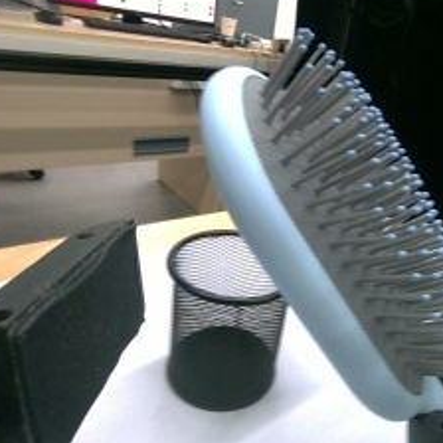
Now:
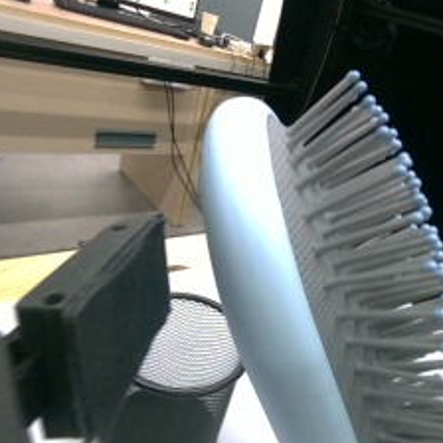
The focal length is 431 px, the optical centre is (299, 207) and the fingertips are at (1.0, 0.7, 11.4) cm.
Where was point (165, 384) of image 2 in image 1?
[224, 294]
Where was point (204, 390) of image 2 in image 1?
[260, 299]
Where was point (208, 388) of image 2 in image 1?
[263, 297]
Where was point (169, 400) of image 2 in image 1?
[228, 309]
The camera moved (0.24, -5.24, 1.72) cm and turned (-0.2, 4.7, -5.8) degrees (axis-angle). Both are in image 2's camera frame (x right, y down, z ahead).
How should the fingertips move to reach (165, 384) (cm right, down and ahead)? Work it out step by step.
Match in image 1: (224, 294)
Lens distortion: small
Without the rotation = (224, 294) rotated by (0.2, -4.7, 5.8) degrees = (179, 284)
Disparity in y = 284 - 384 = -100 px
Pixels from centre = 284 - 207 = 77 px
Depth = (focal length * move down - pixels from centre * move ahead) / disparity = (431 * (-5.24) - 77 * 1.72) / (-100) = (-2258.44 - 132.44) / (-100) = -2390.88 / (-100) = 23.9 cm
Right of the camera = (x - centre x) * depth / focal length = (165 - 299) * 23.9 / 431 = -7.4 cm
Down from the camera = (y - centre y) * depth / focal length = (384 - 207) * 23.9 / 431 = 9.8 cm
Offset = (right, down, depth) - fingertips = (-7.4, 9.8, 23.9) - (1.0, 0.7, 11.4) = (-8.4, 9.1, 12.5) cm
Between the fingers? no
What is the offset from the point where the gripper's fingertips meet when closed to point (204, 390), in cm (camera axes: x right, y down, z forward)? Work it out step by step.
Match in image 1: (260, 299)
Lens distortion: small
Without the rotation = (260, 299) rotated by (0.2, -4.7, 5.8) degrees = (215, 292)
Disparity in y = 292 - 390 = -98 px
Pixels from centre = 292 - 207 = 85 px
Depth = (focal length * move down - pixels from centre * move ahead) / disparity = (431 * (-5.24) - 85 * 1.72) / (-98) = (-2258.44 - 146.2) / (-98) = -2404.64 / (-98) = 24.5 cm
Right of the camera = (x - centre x) * depth / focal length = (204 - 299) * 24.5 / 431 = -5.4 cm
Down from the camera = (y - centre y) * depth / focal length = (390 - 207) * 24.5 / 431 = 10.4 cm
Offset = (right, down, depth) - fingertips = (-5.4, 10.4, 24.5) - (1.0, 0.7, 11.4) = (-6.4, 9.7, 13.1) cm
Between the fingers? no
